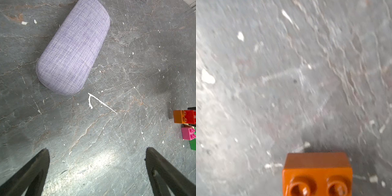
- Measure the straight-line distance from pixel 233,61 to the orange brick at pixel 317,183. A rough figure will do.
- 7 centimetres.
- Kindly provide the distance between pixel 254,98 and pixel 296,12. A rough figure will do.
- 5 centimetres.
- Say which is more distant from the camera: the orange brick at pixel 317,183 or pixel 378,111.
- Pixel 378,111.
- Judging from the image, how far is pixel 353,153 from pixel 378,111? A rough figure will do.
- 3 centimetres.
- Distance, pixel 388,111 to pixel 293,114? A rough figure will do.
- 6 centimetres.
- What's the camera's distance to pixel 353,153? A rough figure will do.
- 12 centimetres.
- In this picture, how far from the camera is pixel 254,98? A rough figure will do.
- 12 centimetres.
